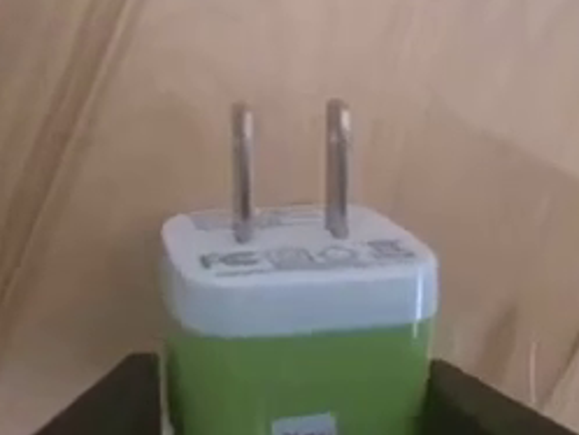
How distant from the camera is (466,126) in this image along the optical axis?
0.122 metres

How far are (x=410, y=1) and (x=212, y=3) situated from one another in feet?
0.096

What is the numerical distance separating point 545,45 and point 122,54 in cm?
6.5

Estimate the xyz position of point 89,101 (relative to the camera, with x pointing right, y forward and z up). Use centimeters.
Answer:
(-2.8, 10.4, 1.6)

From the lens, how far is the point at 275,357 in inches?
3.42

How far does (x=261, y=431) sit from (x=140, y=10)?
0.190ft

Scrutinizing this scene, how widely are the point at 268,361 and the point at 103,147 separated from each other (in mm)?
40

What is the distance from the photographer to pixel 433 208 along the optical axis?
0.407 ft

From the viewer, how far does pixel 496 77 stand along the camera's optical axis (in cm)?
12.2

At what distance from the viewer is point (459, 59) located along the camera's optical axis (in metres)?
0.119

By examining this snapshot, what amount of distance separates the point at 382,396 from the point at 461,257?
4.3 centimetres

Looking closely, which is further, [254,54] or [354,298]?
[254,54]

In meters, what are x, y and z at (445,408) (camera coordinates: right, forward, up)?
(0.018, 0.089, -0.022)

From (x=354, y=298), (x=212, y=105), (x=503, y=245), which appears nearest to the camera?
(x=354, y=298)

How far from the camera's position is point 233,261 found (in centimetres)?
9.0

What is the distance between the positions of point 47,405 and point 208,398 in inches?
1.50

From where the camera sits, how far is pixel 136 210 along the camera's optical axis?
10.9 cm

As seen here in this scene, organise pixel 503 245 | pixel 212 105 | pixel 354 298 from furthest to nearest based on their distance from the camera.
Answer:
pixel 503 245
pixel 212 105
pixel 354 298

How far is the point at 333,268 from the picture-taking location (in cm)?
8.8

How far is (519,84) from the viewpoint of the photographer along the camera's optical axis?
0.405 ft

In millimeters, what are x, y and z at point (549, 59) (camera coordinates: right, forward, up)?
(40, 124, 24)

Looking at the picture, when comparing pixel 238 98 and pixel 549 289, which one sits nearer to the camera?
pixel 238 98

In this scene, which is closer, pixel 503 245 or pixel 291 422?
pixel 291 422
